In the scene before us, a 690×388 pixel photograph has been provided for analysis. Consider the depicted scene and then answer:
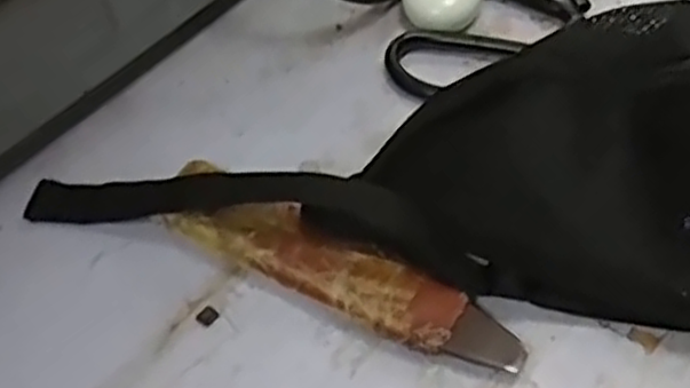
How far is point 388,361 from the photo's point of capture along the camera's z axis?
14.25 inches

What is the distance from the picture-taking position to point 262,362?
1.209 ft

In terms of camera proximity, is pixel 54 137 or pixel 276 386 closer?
pixel 276 386

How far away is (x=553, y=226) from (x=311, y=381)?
0.407 feet

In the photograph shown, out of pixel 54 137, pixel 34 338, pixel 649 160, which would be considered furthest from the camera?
pixel 54 137

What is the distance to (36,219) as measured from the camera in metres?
0.425

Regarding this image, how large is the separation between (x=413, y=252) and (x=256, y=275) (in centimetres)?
7.5

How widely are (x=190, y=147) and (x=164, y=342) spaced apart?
110 millimetres

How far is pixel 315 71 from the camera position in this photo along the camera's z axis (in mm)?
472

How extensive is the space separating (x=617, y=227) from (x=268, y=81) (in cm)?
21.4

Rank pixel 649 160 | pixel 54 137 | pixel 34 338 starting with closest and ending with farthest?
pixel 649 160 → pixel 34 338 → pixel 54 137

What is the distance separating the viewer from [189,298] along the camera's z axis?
39.1cm

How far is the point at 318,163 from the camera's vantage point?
1.417 ft

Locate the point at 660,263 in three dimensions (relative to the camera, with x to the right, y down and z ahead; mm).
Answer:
(134, 30, 344)

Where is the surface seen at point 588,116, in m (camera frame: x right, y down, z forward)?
(0.105, -0.033, 0.351)

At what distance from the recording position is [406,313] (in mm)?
356

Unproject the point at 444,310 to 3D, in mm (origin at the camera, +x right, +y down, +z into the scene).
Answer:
(43, 50, 356)

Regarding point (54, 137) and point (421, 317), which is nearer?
point (421, 317)

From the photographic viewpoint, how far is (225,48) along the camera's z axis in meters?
0.488

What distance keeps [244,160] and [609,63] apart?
0.190m

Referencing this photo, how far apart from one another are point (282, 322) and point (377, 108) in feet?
0.442

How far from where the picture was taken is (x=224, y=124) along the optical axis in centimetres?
45.1

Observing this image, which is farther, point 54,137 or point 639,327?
point 54,137
